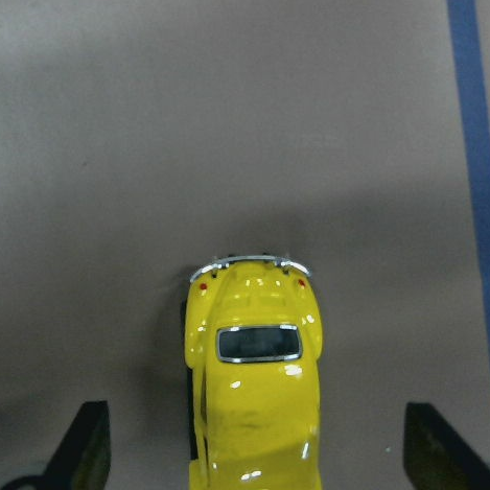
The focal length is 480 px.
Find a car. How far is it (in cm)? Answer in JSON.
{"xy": [252, 318], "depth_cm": 15.5}
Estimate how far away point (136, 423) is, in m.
0.19
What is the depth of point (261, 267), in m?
0.16
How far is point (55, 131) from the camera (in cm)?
16.9
